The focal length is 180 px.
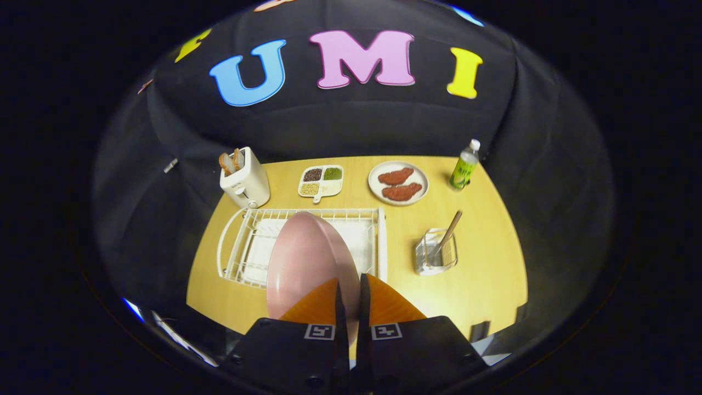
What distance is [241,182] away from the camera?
45.1 centimetres

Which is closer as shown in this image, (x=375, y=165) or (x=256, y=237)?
(x=256, y=237)

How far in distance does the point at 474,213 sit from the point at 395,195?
10.27 inches

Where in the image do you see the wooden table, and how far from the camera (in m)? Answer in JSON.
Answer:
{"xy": [482, 274], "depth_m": 0.345}

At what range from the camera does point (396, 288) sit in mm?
370

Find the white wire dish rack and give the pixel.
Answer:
[241, 247]

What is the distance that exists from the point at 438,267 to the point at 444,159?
49.0cm

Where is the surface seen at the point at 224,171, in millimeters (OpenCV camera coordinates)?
(-433, -126, 468)

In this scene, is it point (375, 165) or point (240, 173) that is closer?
point (240, 173)

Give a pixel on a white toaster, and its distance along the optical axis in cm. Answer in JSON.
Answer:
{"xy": [244, 178], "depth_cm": 45.0}

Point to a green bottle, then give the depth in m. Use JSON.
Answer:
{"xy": [464, 167], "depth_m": 0.439}

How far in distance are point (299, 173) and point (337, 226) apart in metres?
0.316

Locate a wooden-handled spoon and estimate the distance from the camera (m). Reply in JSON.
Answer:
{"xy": [449, 231], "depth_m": 0.339}

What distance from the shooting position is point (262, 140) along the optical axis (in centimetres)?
65.0

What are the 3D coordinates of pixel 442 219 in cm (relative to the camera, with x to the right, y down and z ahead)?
(24.9, 4.7, 46.9)

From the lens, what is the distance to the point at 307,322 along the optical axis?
7.3 centimetres

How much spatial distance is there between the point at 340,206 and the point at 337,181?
4.43 inches

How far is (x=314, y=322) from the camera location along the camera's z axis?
0.072m

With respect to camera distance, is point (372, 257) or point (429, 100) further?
point (429, 100)

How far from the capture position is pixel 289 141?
672mm

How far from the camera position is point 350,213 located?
0.514 meters

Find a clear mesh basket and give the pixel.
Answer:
(436, 254)

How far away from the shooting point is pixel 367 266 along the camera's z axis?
1.340 feet
